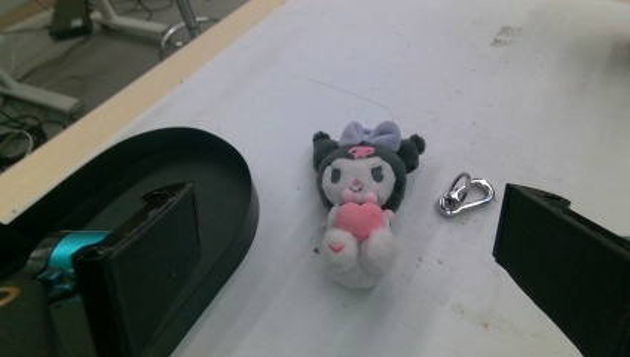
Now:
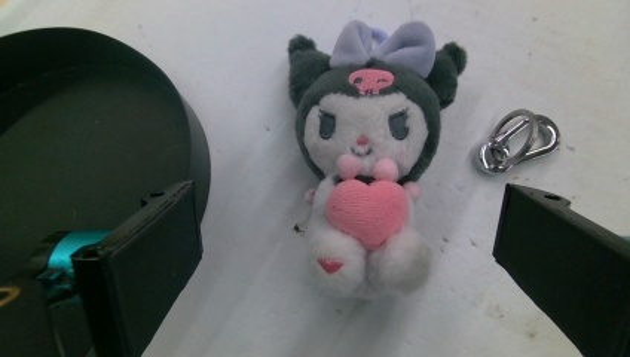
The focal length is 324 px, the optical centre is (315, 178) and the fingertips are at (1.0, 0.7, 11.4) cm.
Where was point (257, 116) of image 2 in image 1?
[291, 181]
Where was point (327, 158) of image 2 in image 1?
[335, 194]
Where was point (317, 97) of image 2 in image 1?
[329, 161]
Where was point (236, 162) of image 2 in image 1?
[276, 208]
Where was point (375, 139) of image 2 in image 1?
[363, 181]
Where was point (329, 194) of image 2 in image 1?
[336, 211]
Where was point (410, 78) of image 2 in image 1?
[385, 150]
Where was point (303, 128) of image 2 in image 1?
[321, 179]
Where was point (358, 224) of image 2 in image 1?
[352, 223]
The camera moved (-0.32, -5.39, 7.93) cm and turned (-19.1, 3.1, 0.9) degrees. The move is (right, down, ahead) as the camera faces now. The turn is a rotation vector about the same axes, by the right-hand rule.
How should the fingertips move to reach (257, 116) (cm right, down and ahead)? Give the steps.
In image 1: (291, 181)
Lens distortion: small
Without the rotation = (291, 181) rotated by (19.1, -3.1, -0.9) degrees = (270, 69)
Parallax in y = 69 - 116 = -47 px
Pixels from centre = 69 - 178 = -109 px
Depth = (focal length × move down - pixels from centre × move ahead) / parallax = (324 × (-5.39) - (-109) × 7.93) / (-47) = (-1746.36 - (-864.37)) / (-47) = -881.99 / (-47) = 18.8 cm
Right of the camera = (x - centre x) × depth / focal length = (257 - 315) × 18.8 / 324 = -3.4 cm
Down from the camera = (y - centre y) × depth / focal length = (116 - 178) × 18.8 / 324 = -3.6 cm
From the fingertips = (right, down, depth) - fingertips = (-3.4, -3.6, 18.8) - (1.0, 0.7, 11.4) = (-4.4, -4.3, 7.4) cm
Between the fingers? no
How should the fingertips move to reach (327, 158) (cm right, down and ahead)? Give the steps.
In image 1: (335, 194)
Lens distortion: small
Without the rotation = (335, 194) rotated by (19.1, -3.1, -0.9) degrees = (317, 83)
Parallax in y = 83 - 158 = -75 px
Pixels from centre = 83 - 178 = -95 px
Depth = (focal length × move down - pixels from centre × move ahead) / parallax = (324 × (-5.39) - (-95) × 7.93) / (-75) = (-1746.36 - (-753.35)) / (-75) = -993.01 / (-75) = 13.2 cm
Right of the camera = (x - centre x) × depth / focal length = (327 - 315) × 13.2 / 324 = 0.5 cm
Down from the camera = (y - centre y) × depth / focal length = (158 - 178) × 13.2 / 324 = -0.8 cm
From the fingertips = (right, down, depth) - fingertips = (0.5, -0.8, 13.2) - (1.0, 0.7, 11.4) = (-0.5, -1.5, 1.8) cm
Between the fingers? no
